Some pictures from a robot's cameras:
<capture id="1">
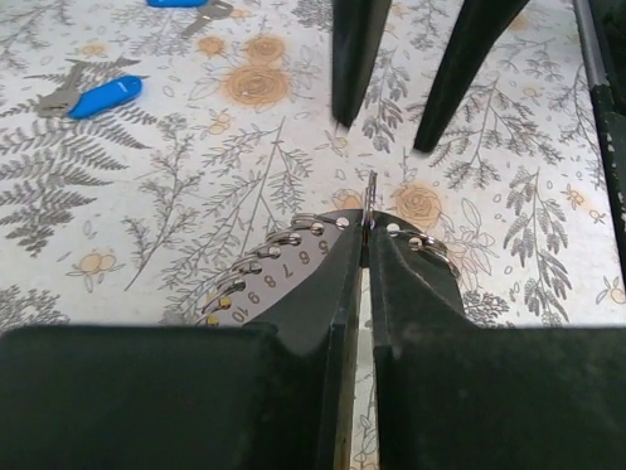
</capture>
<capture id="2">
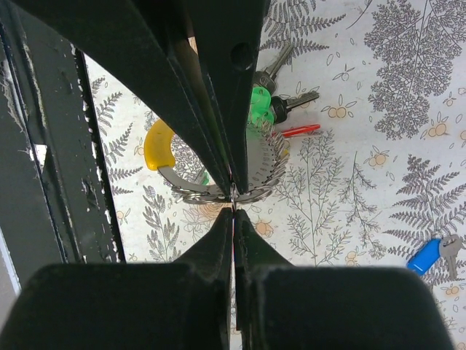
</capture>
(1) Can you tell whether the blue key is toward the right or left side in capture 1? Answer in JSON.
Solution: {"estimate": "left"}
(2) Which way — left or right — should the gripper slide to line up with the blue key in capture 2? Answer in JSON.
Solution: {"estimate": "right"}
